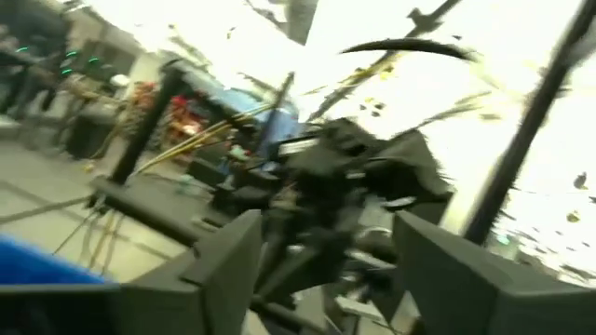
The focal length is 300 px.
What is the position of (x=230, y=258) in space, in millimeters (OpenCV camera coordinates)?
(-17, 21, 71)

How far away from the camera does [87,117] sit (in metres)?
3.368

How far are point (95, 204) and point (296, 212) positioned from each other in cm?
83.1

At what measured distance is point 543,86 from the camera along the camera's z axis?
51.3 cm

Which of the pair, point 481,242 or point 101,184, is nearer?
point 481,242

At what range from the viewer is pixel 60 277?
35.9 cm

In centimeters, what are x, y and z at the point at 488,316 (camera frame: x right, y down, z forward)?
(3.8, 2.9, 6.0)

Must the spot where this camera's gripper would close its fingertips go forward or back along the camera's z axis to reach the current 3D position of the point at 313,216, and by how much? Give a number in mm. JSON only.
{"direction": "forward", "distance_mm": 176}

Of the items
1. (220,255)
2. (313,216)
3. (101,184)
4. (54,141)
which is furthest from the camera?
(54,141)

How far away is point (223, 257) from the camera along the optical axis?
6.8cm

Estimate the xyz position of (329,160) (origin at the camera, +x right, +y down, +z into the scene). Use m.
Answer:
(0.027, -0.009, 0.286)

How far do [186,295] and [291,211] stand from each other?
0.236 meters

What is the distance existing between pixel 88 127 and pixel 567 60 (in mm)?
4080

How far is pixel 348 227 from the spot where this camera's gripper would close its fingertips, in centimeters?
17.8

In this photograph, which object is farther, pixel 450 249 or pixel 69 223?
pixel 69 223

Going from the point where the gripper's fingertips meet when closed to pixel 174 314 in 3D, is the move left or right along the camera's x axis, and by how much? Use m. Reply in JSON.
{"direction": "left", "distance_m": 0.029}

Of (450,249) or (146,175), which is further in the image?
(146,175)

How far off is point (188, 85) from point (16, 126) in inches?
144.60

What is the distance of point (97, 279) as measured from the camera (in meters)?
0.360

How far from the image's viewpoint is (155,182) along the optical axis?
1050 mm

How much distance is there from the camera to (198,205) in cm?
103.9

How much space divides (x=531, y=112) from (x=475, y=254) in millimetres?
579

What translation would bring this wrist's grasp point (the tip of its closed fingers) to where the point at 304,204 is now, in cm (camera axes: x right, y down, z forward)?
(-0.7, 1.3, 17.8)

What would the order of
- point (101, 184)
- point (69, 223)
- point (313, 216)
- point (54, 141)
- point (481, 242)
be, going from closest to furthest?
point (313, 216) < point (481, 242) < point (101, 184) < point (69, 223) < point (54, 141)

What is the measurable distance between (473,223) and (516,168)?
0.386 ft

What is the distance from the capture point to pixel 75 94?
11.866 ft

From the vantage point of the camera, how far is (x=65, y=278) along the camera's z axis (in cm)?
36.0
